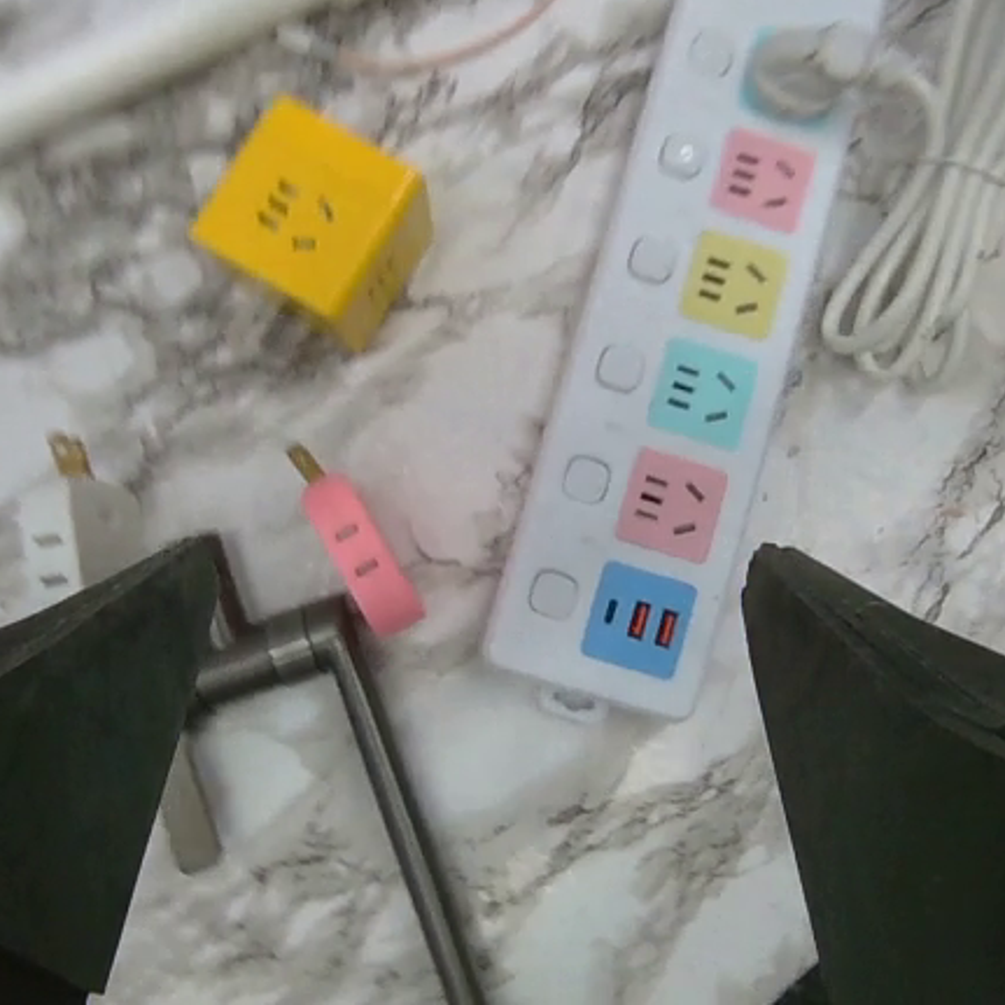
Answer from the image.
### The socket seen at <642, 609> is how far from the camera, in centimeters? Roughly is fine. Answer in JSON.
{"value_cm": 32}

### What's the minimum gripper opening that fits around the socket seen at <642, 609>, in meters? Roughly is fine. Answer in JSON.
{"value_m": 0.03}

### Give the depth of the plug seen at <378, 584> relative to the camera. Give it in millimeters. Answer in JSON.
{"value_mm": 285}

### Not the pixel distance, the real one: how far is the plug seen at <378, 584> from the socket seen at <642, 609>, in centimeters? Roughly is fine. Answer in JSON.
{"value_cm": 9}

